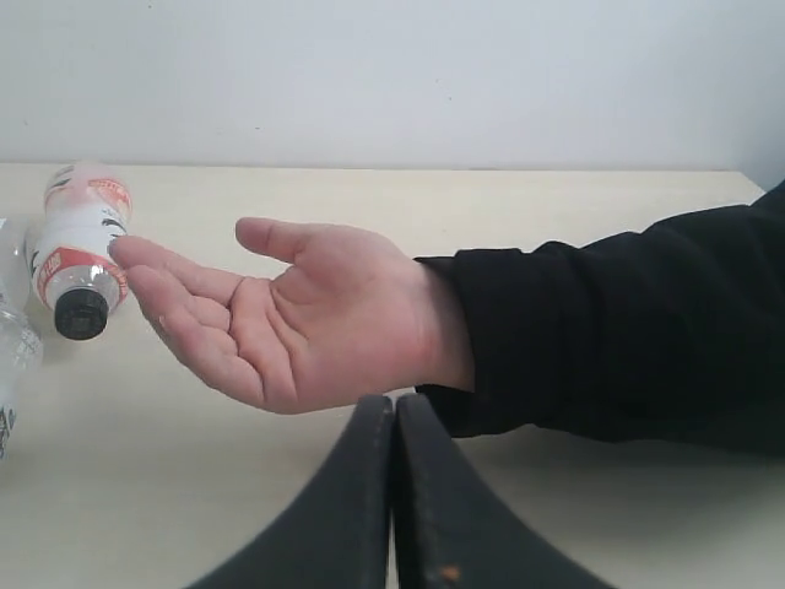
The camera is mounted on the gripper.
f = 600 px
Q: Do I correct left or right to get aligned with the bottle at column 77, row 281?
A: To bring the tool in line with the bottle at column 77, row 281, nudge it left.
Q: Is the separation between the black cap and the tool tip below 0.7 meters?
A: yep
Q: How far must the jaws travel forward to reach the level of the black sleeve?
A: Counting only the direction the gripper points, the black sleeve is ahead of the jaw tips by 0.136 meters.
Q: Horizontal alignment with the black sleeve requires moving which way, left or right?
A: In this image, the black sleeve sits on the gripper's right.
